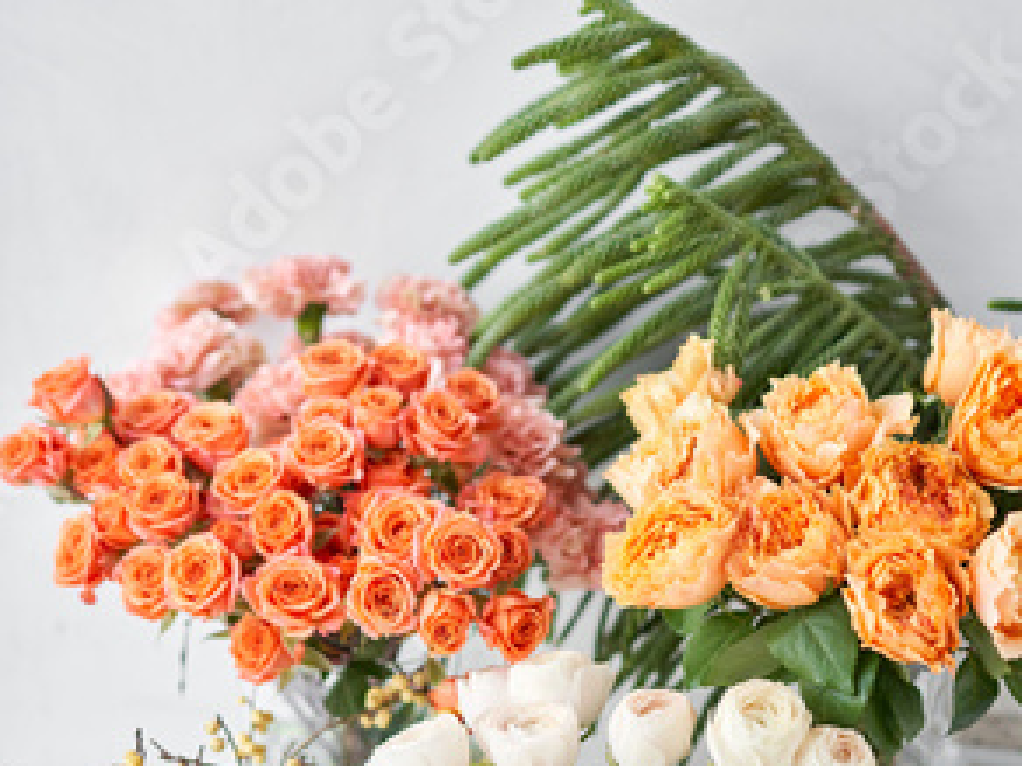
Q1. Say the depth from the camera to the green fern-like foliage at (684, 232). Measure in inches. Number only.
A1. 65.9

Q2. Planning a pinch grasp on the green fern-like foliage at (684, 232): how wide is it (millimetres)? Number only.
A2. 297

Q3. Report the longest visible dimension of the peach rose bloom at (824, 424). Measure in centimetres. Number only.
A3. 8.3

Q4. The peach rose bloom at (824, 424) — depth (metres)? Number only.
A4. 1.483

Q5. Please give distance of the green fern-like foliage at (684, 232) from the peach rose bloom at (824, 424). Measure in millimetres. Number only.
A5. 233

